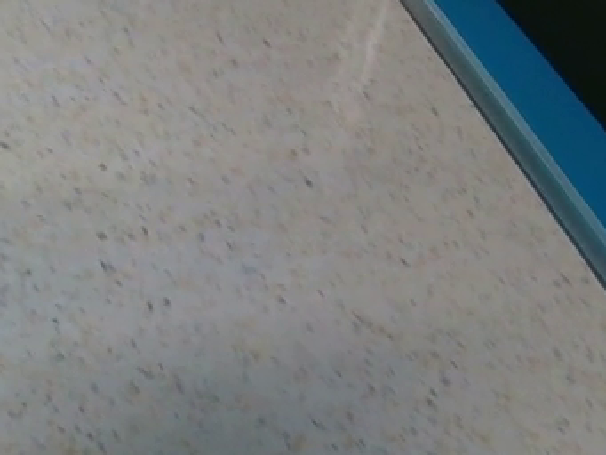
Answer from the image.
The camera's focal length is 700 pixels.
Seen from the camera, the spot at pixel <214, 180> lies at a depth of 314 mm.
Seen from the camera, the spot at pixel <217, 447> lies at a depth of 230 mm.
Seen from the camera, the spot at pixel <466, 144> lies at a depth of 373 mm.
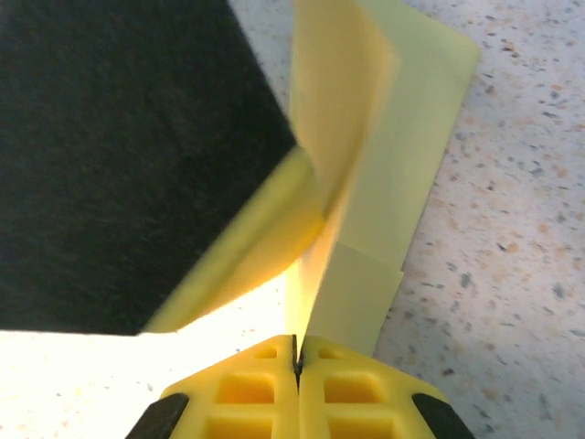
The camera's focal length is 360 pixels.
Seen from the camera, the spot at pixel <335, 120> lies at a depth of 142 mm.
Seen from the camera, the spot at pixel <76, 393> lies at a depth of 140 mm.
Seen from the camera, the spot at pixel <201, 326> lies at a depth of 135 mm.
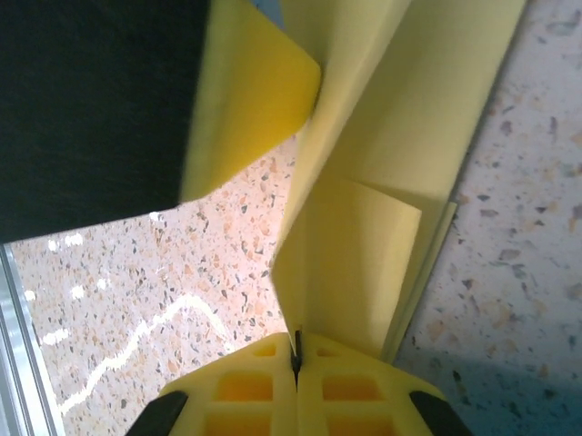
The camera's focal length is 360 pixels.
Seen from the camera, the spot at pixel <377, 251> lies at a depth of 83 mm.
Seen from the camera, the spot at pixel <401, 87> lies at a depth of 79 mm.
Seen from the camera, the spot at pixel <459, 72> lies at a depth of 73 mm.
